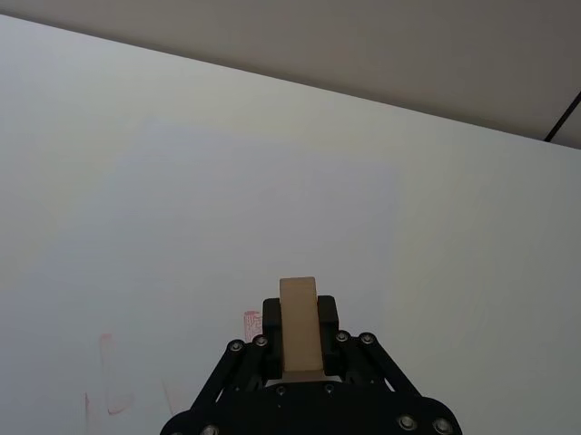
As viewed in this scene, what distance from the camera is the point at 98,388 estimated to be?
211 mm

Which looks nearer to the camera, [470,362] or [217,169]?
[470,362]

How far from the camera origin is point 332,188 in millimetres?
291

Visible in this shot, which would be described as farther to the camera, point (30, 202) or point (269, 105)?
point (269, 105)

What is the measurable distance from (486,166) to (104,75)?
367 millimetres

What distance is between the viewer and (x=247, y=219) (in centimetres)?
27.5

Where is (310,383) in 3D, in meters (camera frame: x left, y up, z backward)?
(-0.006, -0.053, -0.113)

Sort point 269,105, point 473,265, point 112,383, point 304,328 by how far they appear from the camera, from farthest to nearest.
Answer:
point 269,105, point 473,265, point 112,383, point 304,328

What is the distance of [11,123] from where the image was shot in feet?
1.027

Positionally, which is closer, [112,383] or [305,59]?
[112,383]

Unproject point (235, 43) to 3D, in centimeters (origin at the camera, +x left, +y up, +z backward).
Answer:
(5.8, 17.9, -36.4)

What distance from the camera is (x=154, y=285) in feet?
0.802

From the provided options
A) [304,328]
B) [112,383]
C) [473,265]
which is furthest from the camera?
[473,265]

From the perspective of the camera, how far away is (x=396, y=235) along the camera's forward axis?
273 mm

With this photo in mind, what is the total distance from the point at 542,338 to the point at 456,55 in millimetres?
233

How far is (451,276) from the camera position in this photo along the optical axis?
25.9 centimetres

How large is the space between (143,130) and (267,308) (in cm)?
22.6

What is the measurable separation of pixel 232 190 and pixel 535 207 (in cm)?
24.3

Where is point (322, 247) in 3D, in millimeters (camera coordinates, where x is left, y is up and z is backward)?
(-22, -22, -264)

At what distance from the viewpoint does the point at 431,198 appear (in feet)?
0.949

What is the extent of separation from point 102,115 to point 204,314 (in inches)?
8.28

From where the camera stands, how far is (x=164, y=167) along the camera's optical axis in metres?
0.294

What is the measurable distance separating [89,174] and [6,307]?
0.366ft
